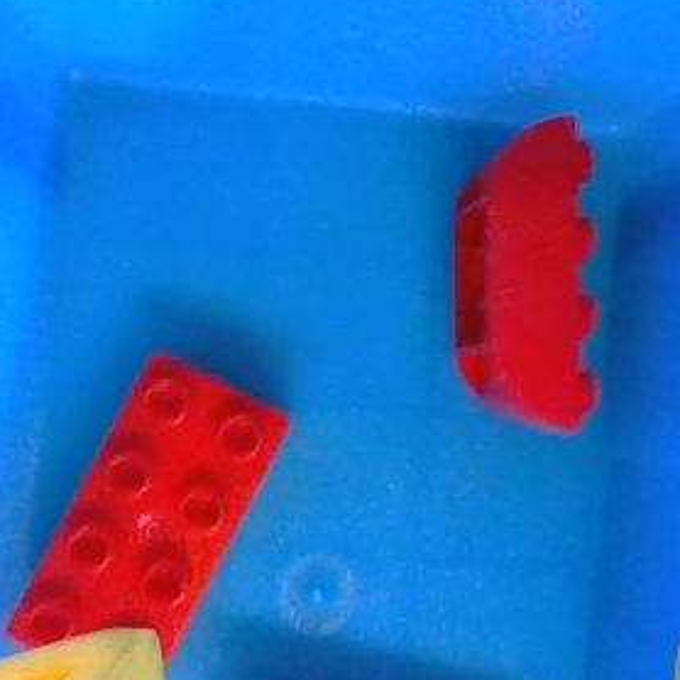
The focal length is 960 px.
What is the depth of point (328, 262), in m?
0.217
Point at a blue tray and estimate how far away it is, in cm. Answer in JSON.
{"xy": [130, 42], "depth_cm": 19.0}
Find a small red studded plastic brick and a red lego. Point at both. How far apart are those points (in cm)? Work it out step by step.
Small red studded plastic brick: at (522, 233), depth ≈ 19.3 cm
Red lego: at (179, 465), depth ≈ 19.4 cm
Difference in the image plane ≈ 8.3 cm
Depth difference = 19.4 - 19.3 = 0.1 cm
Straight-line distance = √(difference in the image plane² + depth difference²) = √(8.3² + 0.1²) = 8.3 cm
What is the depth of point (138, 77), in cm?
20.9
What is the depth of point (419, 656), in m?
0.216
